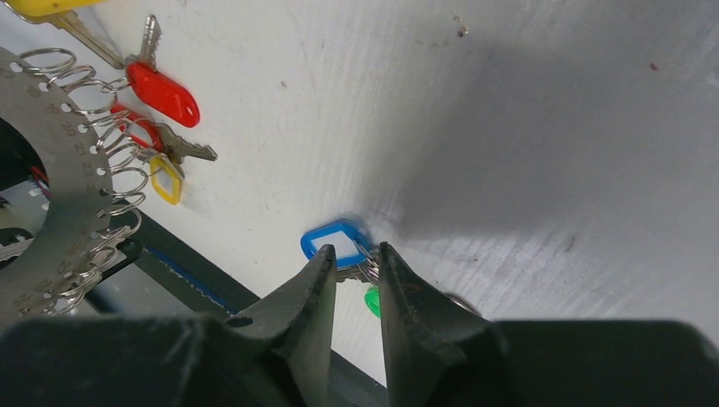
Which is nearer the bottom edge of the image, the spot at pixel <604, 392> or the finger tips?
The spot at pixel <604, 392>.

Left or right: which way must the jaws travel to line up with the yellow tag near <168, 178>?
Left.

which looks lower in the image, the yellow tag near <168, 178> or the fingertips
The fingertips.

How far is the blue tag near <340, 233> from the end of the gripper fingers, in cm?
2.2 centimeters.

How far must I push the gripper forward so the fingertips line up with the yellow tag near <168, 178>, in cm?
8.3 centimeters.

